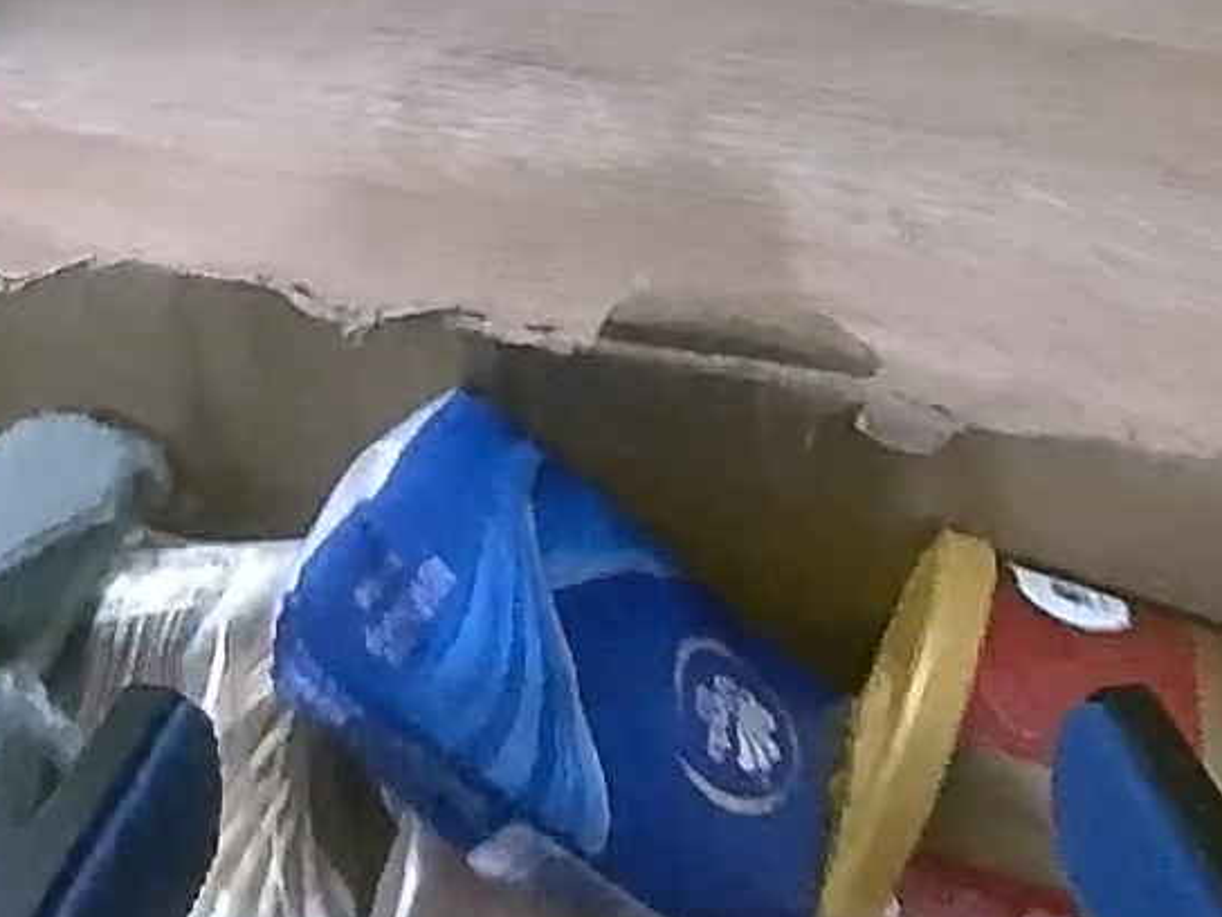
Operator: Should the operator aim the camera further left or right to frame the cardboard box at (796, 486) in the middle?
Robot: right
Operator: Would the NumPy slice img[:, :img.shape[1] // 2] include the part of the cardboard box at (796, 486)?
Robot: no
